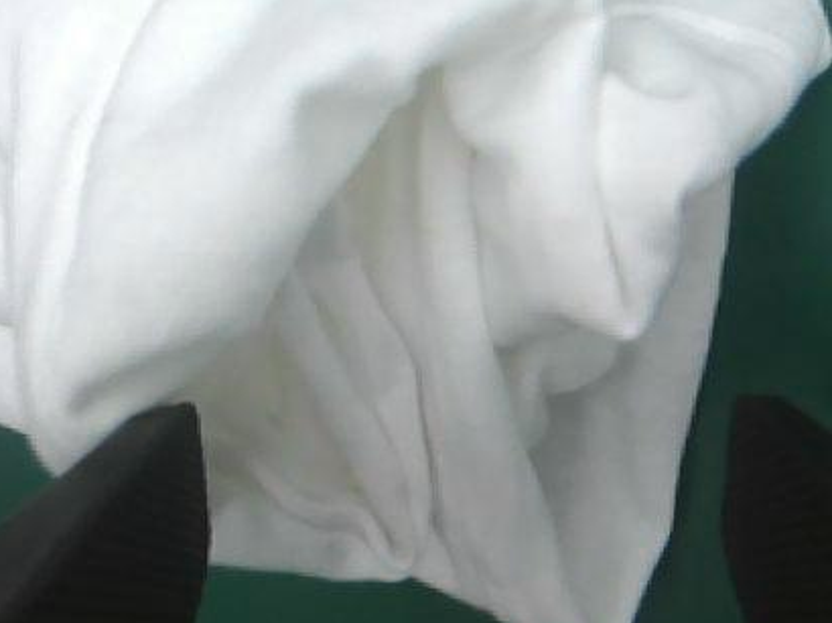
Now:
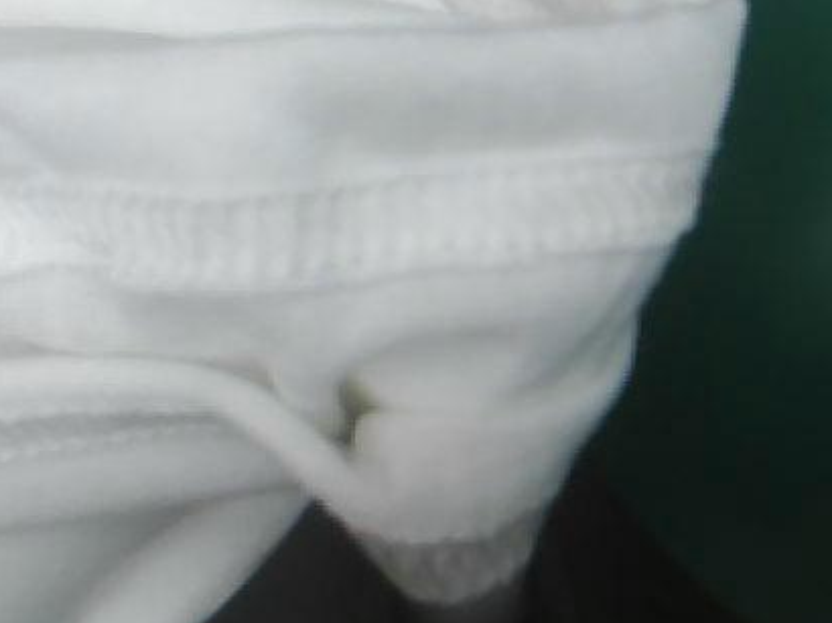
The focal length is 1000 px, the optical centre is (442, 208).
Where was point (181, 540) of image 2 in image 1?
out of view
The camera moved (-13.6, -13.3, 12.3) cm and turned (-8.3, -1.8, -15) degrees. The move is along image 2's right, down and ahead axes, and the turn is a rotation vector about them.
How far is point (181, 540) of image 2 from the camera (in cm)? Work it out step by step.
Match in image 1: out of view, so can't triangulate
Depth by eye ≈ 12.1 cm
